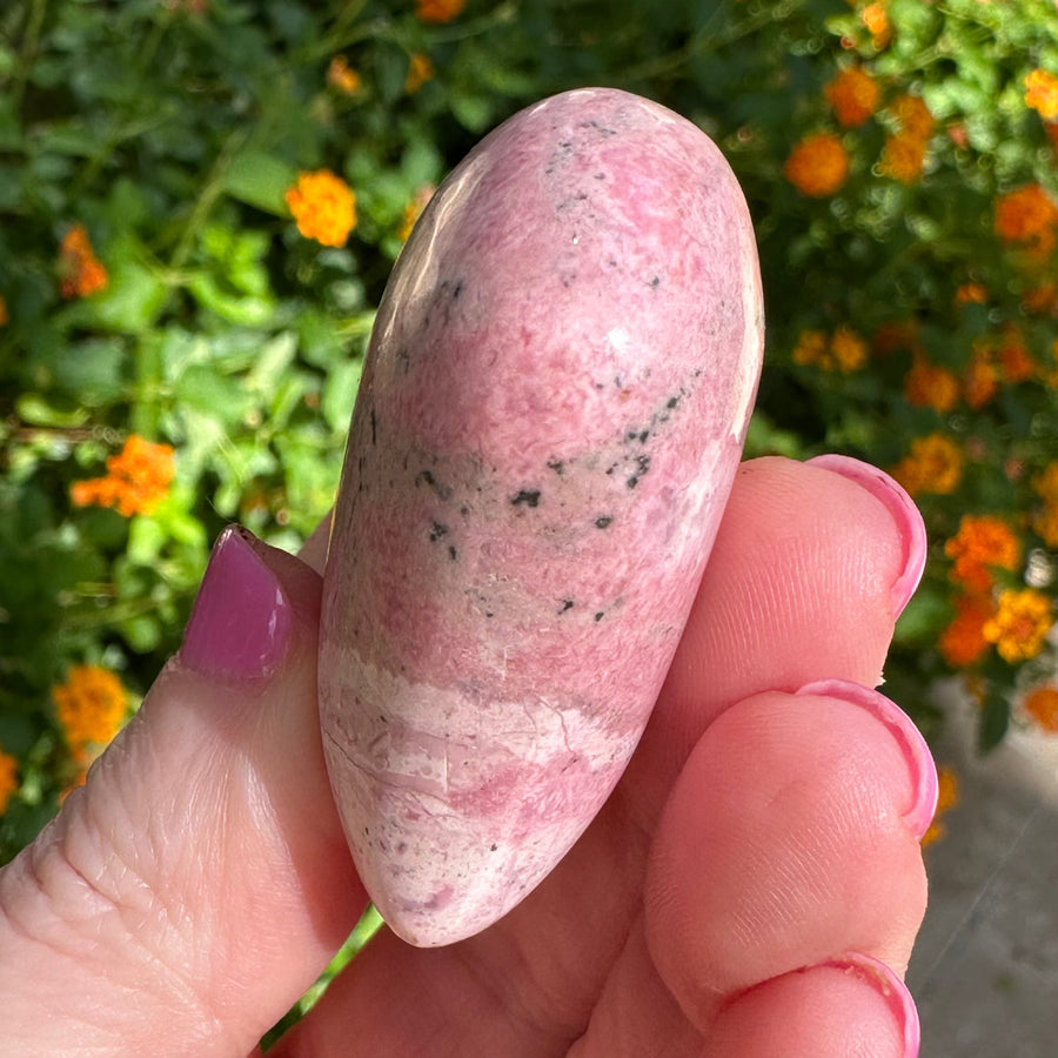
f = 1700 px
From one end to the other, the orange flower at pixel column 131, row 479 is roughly 27 millimetres.
